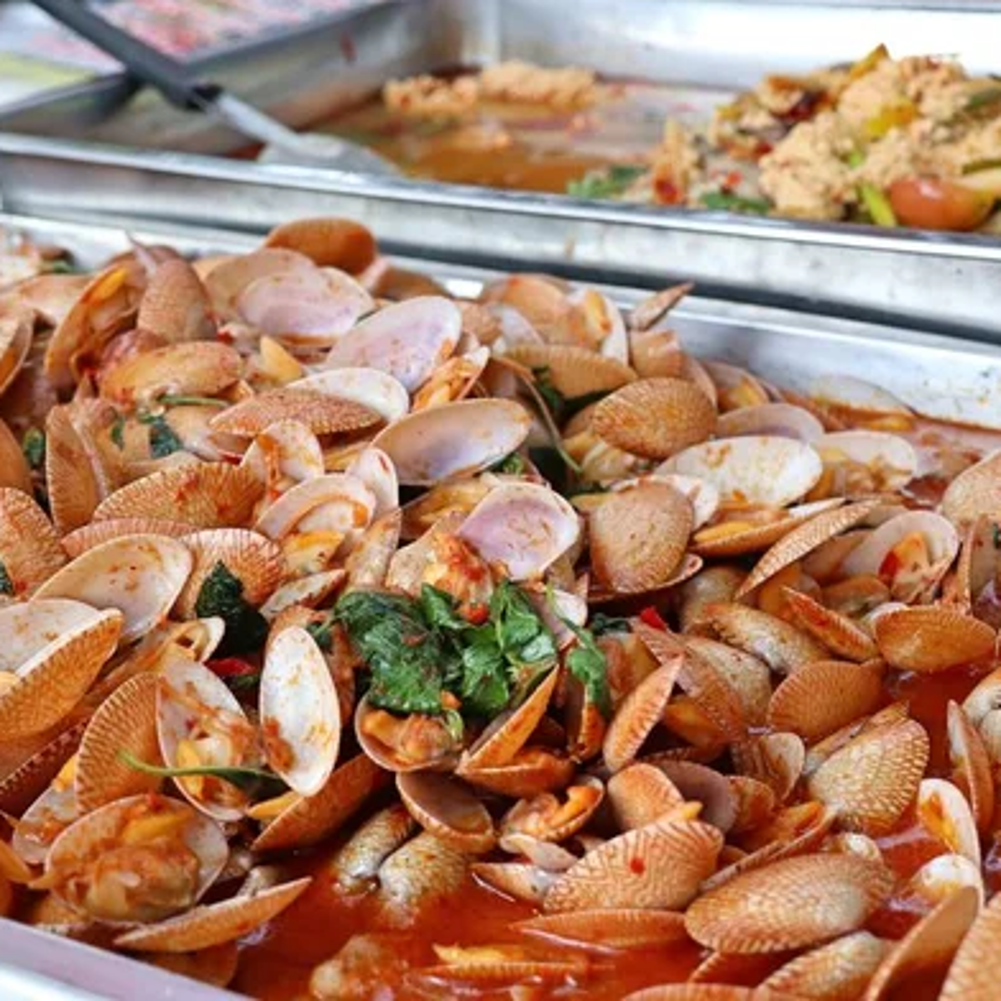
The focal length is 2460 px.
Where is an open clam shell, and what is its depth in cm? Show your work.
Position in the image: (790, 905)
Edge pixels: (690, 928), (892, 879)
Size in the image = √((892 − 690)² + (928 − 879)²) = 208 px
Actual size ≈ 4.7 cm
Depth = focal length × actual size / size in the image = 2460 × 4.7 / 208 = 55.6 cm
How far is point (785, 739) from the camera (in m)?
0.623
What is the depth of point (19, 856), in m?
0.584
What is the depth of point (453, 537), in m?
0.646
